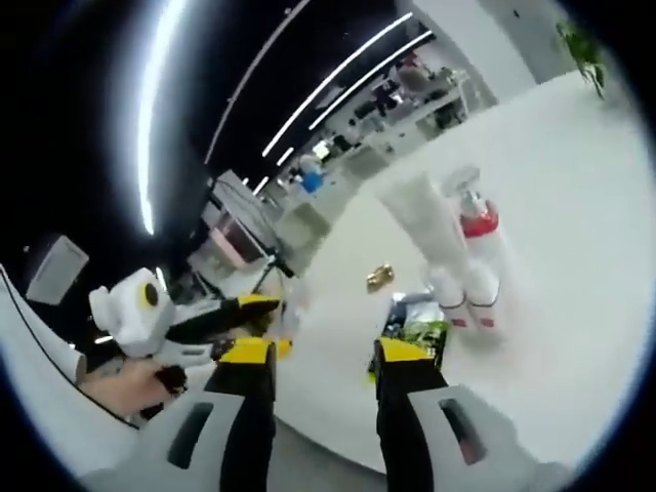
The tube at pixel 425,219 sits 19 cm from the camera.
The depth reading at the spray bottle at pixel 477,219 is 15 cm.
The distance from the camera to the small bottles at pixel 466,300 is 16 cm.
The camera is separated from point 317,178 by 321 cm.
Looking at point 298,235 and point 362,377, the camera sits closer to point 362,377.
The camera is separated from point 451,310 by 17 cm.
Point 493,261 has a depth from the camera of 15 cm.
